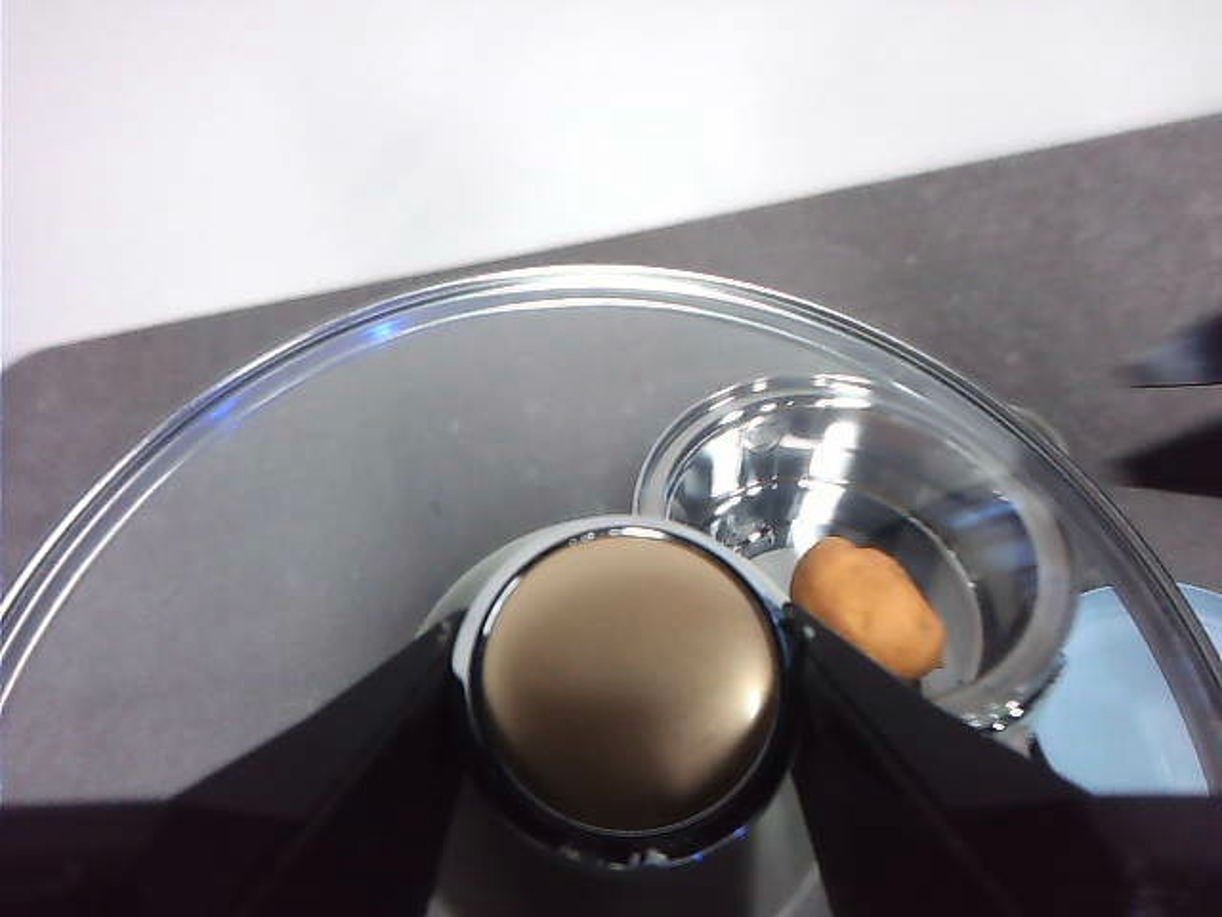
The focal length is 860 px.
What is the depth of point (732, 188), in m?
0.893
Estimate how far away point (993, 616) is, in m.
0.507
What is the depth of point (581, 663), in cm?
10.4
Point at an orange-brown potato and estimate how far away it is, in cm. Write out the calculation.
Pixel: (846, 583)
Opposite edges: (807, 553), (942, 652)
Span in the image = √((942 - 807)² + (652 - 553)²) = 167 px
True span ≈ 8.9 cm
Depth = focal length · true span / span in the image = 860 · 8.9 / 167 = 45.8 cm
